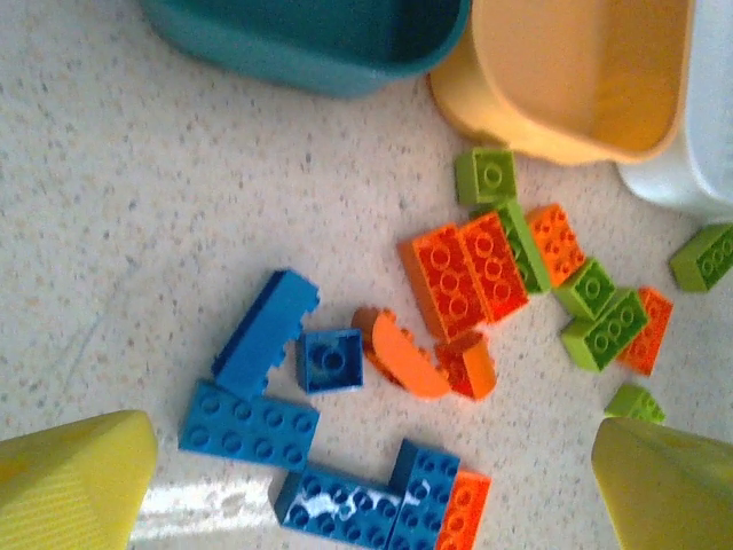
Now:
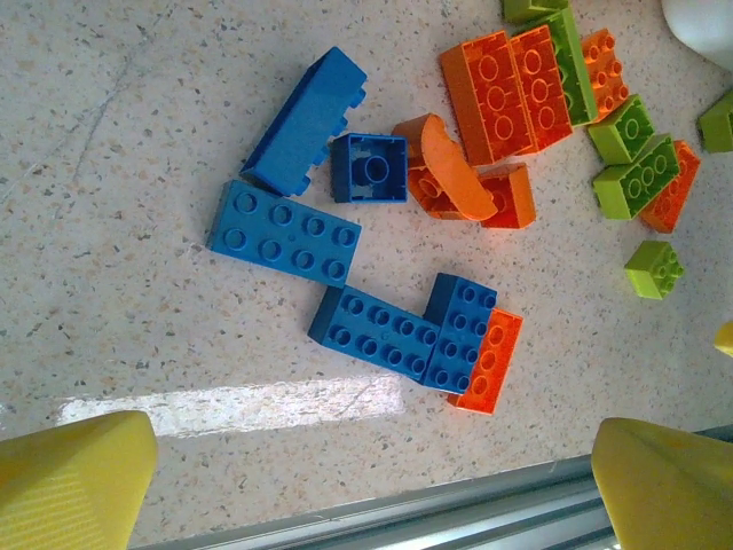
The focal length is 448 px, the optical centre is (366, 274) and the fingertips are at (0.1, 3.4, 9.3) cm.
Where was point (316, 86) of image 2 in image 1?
[273, 302]
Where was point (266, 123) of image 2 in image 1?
[235, 323]
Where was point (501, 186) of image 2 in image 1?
[457, 360]
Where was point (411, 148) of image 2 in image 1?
[366, 339]
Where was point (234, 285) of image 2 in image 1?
[203, 469]
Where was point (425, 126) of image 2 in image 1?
[376, 323]
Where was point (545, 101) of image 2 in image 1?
[499, 278]
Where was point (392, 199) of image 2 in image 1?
[348, 386]
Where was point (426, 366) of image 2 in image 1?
[388, 538]
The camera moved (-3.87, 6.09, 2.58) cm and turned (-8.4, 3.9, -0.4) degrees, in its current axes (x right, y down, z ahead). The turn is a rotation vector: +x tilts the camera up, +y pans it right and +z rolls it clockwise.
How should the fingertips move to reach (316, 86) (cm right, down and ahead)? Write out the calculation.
Same point in image 1: (273, 302)
Lens distortion: small
Corrected for the turn = (273, 302) rotated by (8.4, -3.9, 0.4) degrees = (240, 235)
Shift in y = 235 − 86 = 149 px
Pixels from centre = 235 − 274 = -39 px
Depth = (focal length × move down − pixels from centre × move ahead) / shift = (448 × 6.09 − (-39) × 2.58) / 149 = (2728.32 − (-100.62)) / 149 = 2828.94 / 149 = 19.0 cm
Right of the camera = (x − centre x) × depth / focal length = (316 − 366) × 19.0 / 448 = -2.1 cm
Down from the camera = (y − centre y) × depth / focal length = (86 − 274) × 19.0 / 448 = -8.0 cm
From the fingertips = (right, down, depth) − fingertips = (-2.1, -8.0, 19.0) − (0.1, 3.4, 9.3) = (-2.2, -11.4, 9.7) cm
Would the fingertips close on that exact spot? no
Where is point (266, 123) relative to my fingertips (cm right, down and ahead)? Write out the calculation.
Same point in image 1: (235, 323)
Lens distortion: small
Corrected for the turn = (235, 323) rotated by (8.4, -3.9, 0.4) degrees = (202, 256)
Shift in y = 256 − 123 = 133 px
Pixels from centre = 256 − 274 = -18 px
Depth = (focal length × move down − pixels from centre × move ahead) / shift = (448 × 6.09 − (-18) × 2.58) / 133 = (2728.32 − (-46.44)) / 133 = 2774.76 / 133 = 20.9 cm
Right of the camera = (x − centre x) × depth / focal length = (266 − 366) × 20.9 / 448 = -4.7 cm
Down from the camera = (y − centre y) × depth / focal length = (123 − 274) × 20.9 / 448 = -7.0 cm
From the fingertips = (right, down, depth) − fingertips = (-4.7, -7.0, 20.9) − (0.1, 3.4, 9.3) = (-4.8, -10.4, 11.6) cm
Would the fingertips close on that exact spot? no
